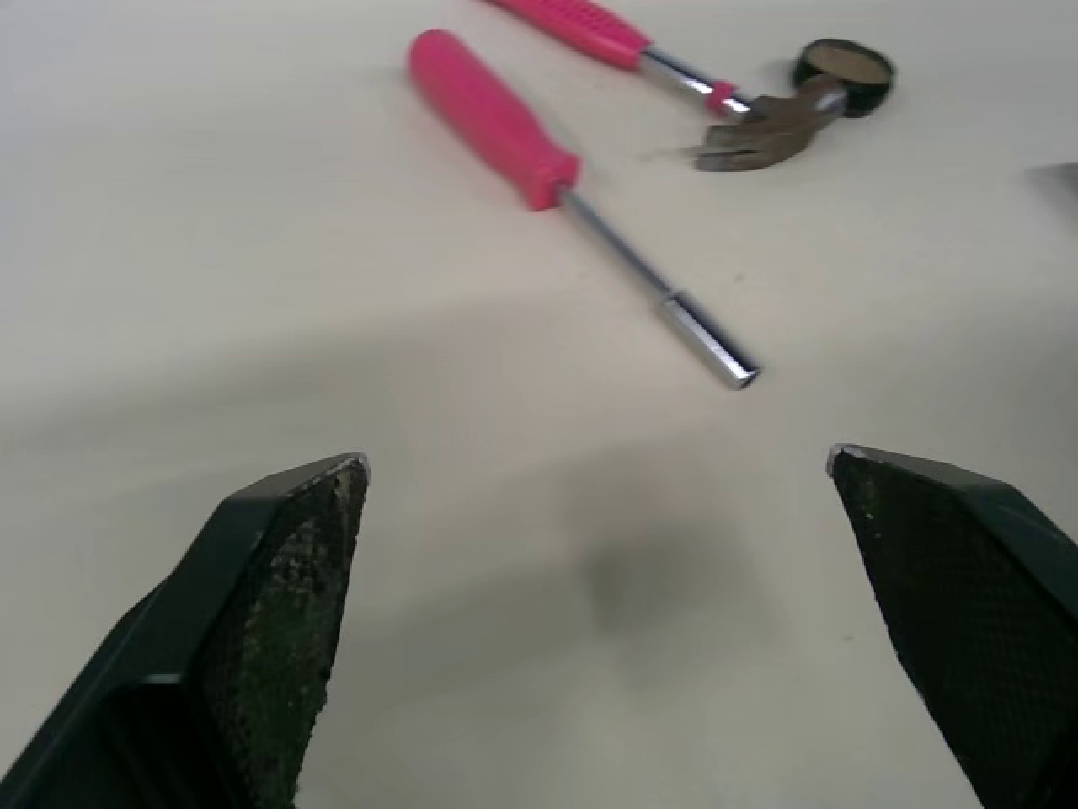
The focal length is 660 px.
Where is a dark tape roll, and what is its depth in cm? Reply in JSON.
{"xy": [863, 68], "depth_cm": 25.0}
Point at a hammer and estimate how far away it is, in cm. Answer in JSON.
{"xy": [768, 127], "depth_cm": 21.8}
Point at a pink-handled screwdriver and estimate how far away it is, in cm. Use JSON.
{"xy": [462, 88], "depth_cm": 20.2}
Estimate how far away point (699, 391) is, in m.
0.16
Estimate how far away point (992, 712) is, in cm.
6.8
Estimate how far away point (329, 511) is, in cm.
8.6
